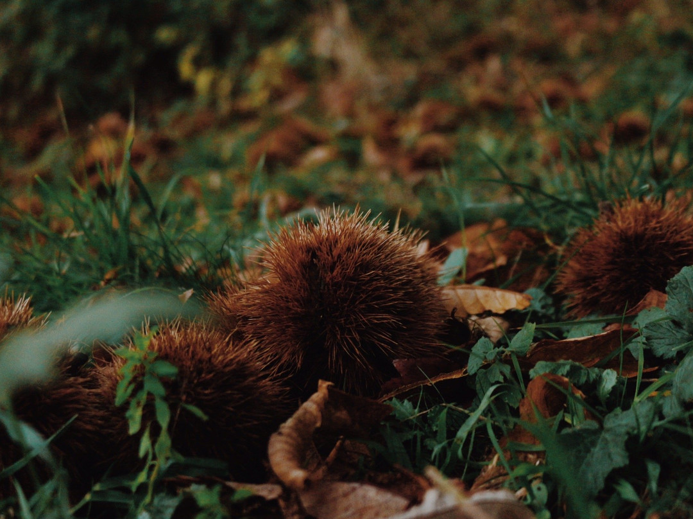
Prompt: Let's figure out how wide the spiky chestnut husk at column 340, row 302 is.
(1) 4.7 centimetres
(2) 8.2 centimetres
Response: (2) 8.2 centimetres

